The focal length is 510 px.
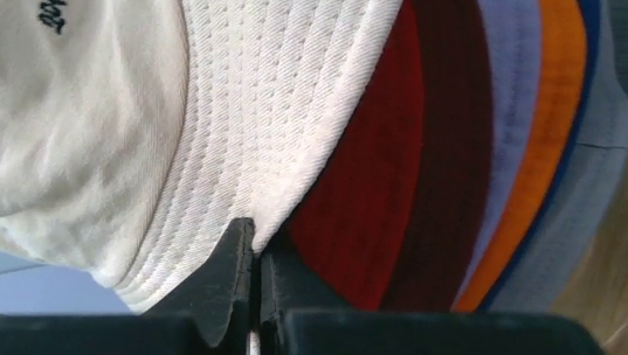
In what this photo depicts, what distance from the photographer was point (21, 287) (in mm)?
797

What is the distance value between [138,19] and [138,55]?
11 millimetres

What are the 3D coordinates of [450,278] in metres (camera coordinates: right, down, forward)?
(0.042, 0.031, 0.161)

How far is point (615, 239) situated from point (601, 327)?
0.139 feet

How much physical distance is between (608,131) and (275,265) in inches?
5.43

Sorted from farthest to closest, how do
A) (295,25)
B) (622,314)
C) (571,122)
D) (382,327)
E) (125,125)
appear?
1. (622,314)
2. (571,122)
3. (125,125)
4. (295,25)
5. (382,327)

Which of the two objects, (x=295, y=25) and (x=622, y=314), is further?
(x=622, y=314)

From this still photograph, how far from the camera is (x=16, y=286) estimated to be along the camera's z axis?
79.5 cm

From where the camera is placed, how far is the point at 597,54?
0.179 metres

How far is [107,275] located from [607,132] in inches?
6.99

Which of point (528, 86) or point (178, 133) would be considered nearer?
point (178, 133)

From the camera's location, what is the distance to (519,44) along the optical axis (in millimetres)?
177

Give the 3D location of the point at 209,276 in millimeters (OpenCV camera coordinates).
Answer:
(-20, 19, 97)

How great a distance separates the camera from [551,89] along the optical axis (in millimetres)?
173

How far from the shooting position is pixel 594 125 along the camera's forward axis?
0.181 m

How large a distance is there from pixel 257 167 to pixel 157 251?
4.7 centimetres

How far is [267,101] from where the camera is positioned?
132 mm

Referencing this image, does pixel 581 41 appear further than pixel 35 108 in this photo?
Yes

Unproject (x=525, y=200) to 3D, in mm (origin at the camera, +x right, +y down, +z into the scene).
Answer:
(67, 7, 169)

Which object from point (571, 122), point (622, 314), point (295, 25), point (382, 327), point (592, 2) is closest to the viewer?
point (382, 327)

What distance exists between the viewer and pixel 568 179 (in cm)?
17.7

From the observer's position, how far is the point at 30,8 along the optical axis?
150mm

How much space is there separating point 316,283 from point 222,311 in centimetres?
2.2
